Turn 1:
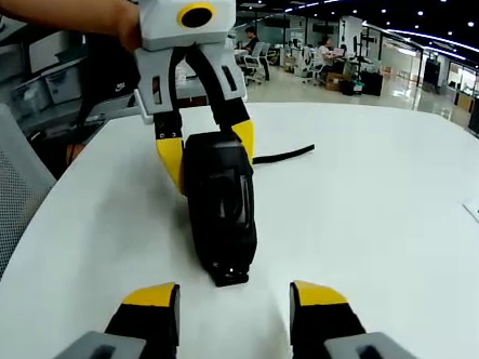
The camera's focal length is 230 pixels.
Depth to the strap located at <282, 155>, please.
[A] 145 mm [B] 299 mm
[B] 299 mm
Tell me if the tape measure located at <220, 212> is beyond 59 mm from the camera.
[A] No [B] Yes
[B] Yes
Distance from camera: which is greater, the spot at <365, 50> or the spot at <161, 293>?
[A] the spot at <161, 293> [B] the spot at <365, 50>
[B] the spot at <365, 50>
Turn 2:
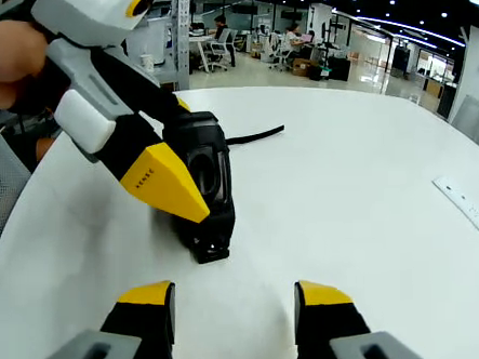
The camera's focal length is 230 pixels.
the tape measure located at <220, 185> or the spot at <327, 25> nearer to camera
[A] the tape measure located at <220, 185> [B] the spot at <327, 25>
[A] the tape measure located at <220, 185>
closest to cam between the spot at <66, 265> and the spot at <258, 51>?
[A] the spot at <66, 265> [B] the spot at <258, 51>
[A] the spot at <66, 265>
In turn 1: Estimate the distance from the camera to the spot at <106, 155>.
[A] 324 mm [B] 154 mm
[A] 324 mm
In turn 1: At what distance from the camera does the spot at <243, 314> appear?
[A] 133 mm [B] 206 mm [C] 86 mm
[A] 133 mm
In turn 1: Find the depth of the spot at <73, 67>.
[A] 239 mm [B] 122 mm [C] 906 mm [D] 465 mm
[C] 906 mm
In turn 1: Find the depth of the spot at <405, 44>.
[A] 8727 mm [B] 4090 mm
[B] 4090 mm
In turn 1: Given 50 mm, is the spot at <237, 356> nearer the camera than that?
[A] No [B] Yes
[A] No
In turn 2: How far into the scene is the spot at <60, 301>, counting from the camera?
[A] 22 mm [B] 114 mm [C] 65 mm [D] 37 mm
[B] 114 mm
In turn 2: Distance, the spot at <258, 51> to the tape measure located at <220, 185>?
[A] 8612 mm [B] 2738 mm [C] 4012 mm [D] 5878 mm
[D] 5878 mm
